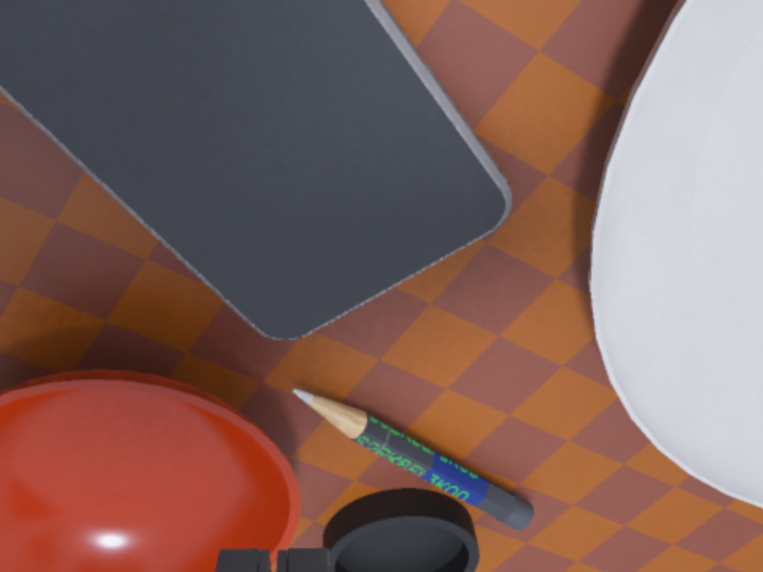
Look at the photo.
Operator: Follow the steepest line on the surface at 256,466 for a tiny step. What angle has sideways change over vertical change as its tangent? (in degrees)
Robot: 45
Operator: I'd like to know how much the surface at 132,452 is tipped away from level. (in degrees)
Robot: 0
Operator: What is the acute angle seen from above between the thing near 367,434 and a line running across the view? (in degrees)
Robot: 43
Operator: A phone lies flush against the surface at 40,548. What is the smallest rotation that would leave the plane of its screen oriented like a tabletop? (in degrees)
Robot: 45
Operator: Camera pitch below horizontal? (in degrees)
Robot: 49
